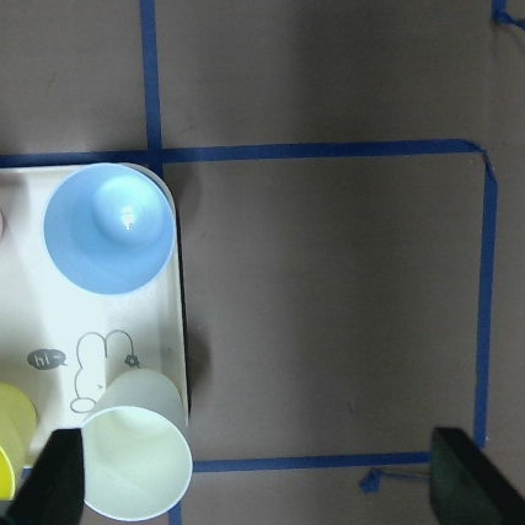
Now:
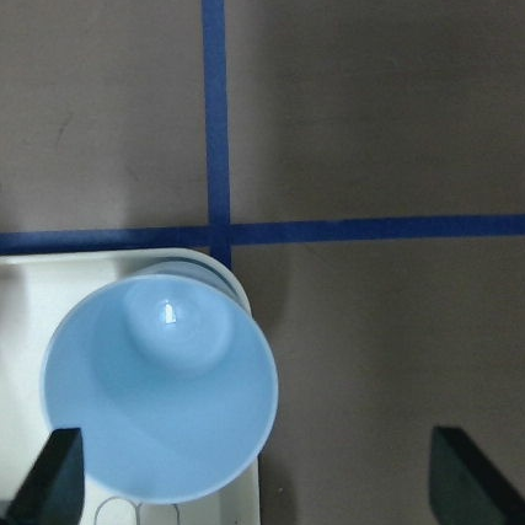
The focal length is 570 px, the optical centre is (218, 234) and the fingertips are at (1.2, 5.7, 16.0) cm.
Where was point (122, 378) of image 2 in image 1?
[91, 244]
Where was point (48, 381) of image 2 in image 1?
[45, 234]
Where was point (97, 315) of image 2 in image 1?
[75, 199]
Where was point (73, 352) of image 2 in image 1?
[60, 220]
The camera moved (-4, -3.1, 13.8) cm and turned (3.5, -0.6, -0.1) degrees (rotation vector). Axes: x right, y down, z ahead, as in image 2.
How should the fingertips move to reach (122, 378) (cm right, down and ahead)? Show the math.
Same point in image 1: (91, 244)
Lens distortion: small
With the camera's turn undone = (91, 244) rotated by (-3.5, 0.6, 0.1) degrees = (97, 279)
Parallax in y = 279 − 378 = -99 px
Pixels from centre = 279 − 234 = 45 px
Depth = (focal length × move down − pixels from centre × move ahead) ÷ parallax = (570 × (-3.1) − 45 × 13.8) ÷ (-99) = (-1767 − 621) ÷ (-99) = -2388 ÷ (-99) = 24.1 cm
Right of the camera = (x − centre x) × depth ÷ focal length = (122 − 218) × 24.1 ÷ 570 = -4.1 cm
Down from the camera = (y − centre y) × depth ÷ focal length = (378 − 234) × 24.1 ÷ 570 = 6.1 cm
Offset = (right, down, depth) − fingertips = (-4.1, 6.1, 24.1) − (1.2, 5.7, 16.0) = (-5.3, 0.4, 8.1) cm
If I closed now, would that point be between the fingertips? no
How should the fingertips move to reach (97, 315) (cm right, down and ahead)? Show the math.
Same point in image 1: (75, 199)
Lens distortion: small
With the camera's turn undone = (75, 199) rotated by (-3.5, 0.6, 0.1) degrees = (82, 234)
Parallax in y = 234 − 315 = -81 px
Pixels from centre = 234 − 234 = 0 px
Depth = (focal length × move down − pixels from centre × move ahead) ÷ parallax = (570 × (-3.1) − 0 × 13.8) ÷ (-81) = (-1767 − 0) ÷ (-81) = -1767 ÷ (-81) = 21.8 cm
Right of the camera = (x − centre x) × depth ÷ focal length = (97 − 218) × 21.8 ÷ 570 = -4.6 cm
Down from the camera = (y − centre y) × depth ÷ focal length = (315 − 234) × 21.8 ÷ 570 = 3.1 cm
Offset = (right, down, depth) − fingertips = (-4.6, 3.1, 21.8) − (1.2, 5.7, 16.0) = (-5.8, -2.6, 5.8) cm
If I closed now, would that point be between the fingertips? no
